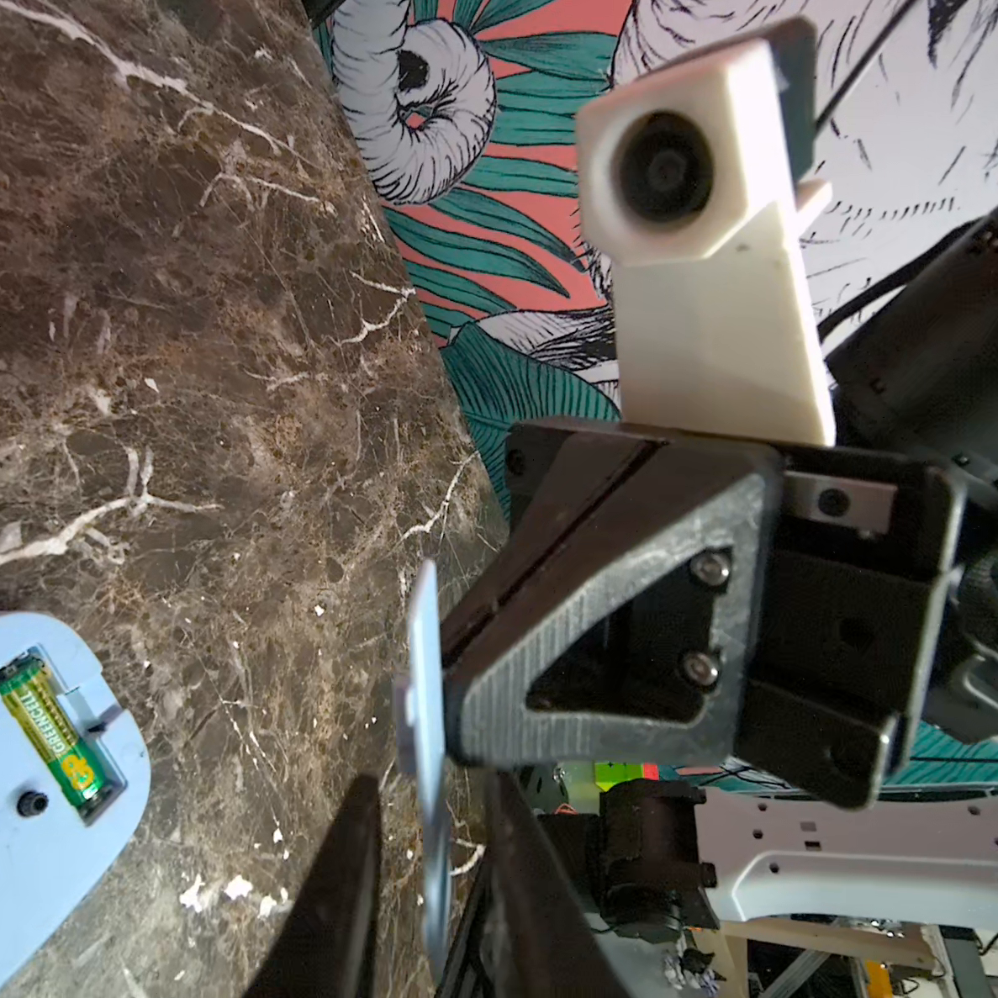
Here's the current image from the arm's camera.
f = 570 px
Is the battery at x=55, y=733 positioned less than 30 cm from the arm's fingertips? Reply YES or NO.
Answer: YES
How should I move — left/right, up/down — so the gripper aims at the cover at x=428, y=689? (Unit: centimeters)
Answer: left by 0.0, up by 2.4
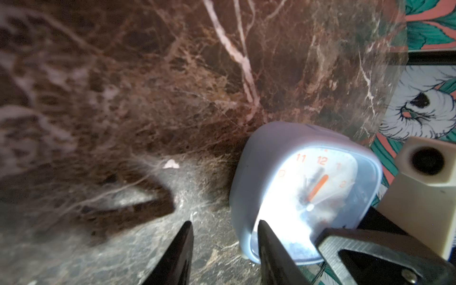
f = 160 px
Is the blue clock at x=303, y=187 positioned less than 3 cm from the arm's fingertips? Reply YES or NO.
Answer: NO
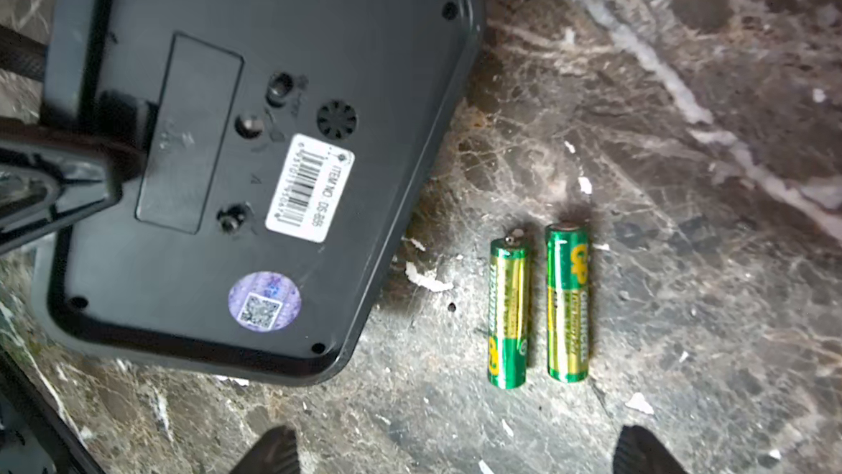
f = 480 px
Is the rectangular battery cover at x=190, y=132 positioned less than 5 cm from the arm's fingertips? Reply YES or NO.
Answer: NO
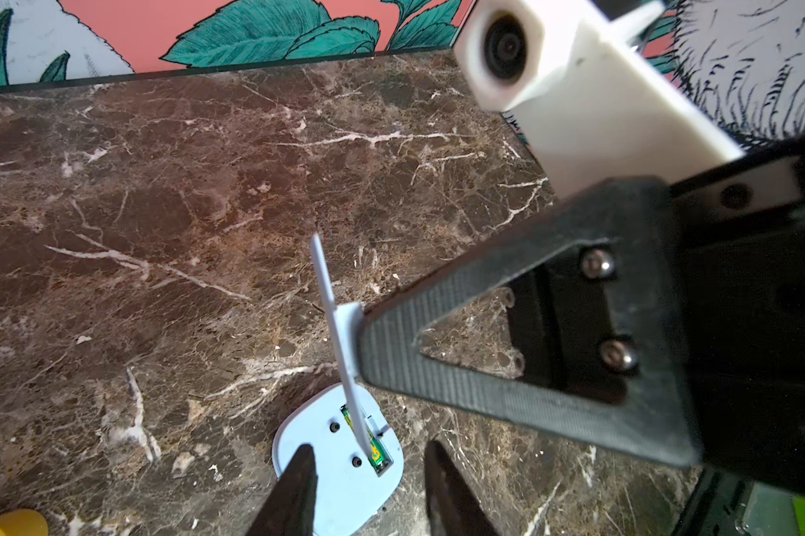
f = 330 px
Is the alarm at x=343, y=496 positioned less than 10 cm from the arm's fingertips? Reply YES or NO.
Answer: NO
